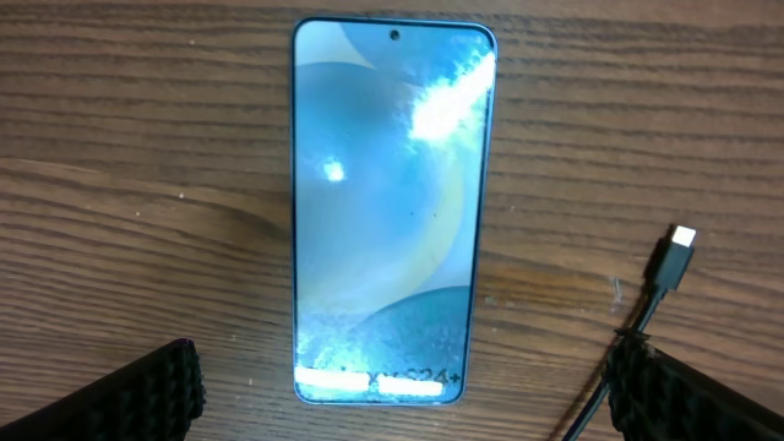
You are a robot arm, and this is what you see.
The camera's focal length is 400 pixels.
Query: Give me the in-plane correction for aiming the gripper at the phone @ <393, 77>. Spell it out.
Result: Right: one millimetre, then up: fifty-five millimetres.
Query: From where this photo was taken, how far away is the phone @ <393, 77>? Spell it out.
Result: One hundred forty-six millimetres.
